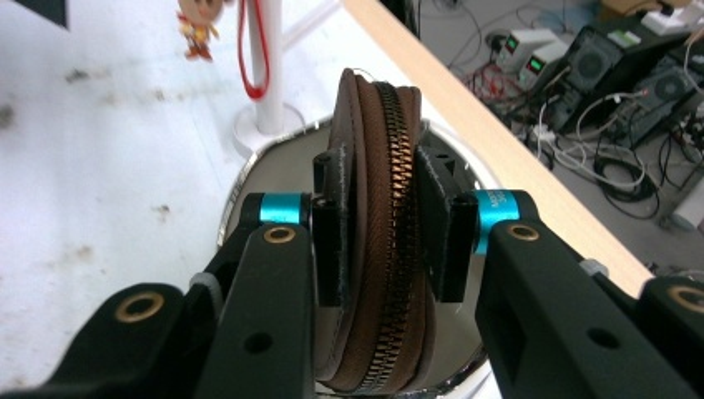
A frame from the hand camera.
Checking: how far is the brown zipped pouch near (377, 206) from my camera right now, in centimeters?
about 10.0 centimeters
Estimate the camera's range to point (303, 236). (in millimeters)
about 74 millimeters
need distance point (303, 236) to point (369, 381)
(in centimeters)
about 5.6 centimeters
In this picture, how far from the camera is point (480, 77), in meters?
about 1.571 meters
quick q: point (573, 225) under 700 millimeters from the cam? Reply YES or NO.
YES
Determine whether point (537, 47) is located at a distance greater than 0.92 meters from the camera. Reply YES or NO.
YES
